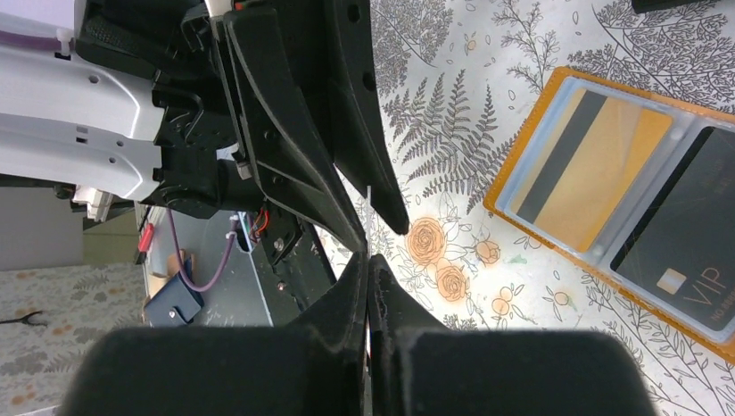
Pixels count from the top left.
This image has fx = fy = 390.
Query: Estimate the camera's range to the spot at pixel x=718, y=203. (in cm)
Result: 18.1 cm
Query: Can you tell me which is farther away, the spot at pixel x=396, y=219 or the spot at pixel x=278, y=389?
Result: The spot at pixel x=396, y=219
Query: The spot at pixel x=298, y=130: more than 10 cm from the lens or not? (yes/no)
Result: Yes
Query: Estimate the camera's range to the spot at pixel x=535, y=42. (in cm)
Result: 26.4 cm
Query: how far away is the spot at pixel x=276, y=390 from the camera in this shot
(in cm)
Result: 3.1 cm
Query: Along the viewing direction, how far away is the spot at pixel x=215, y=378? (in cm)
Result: 3.2 cm
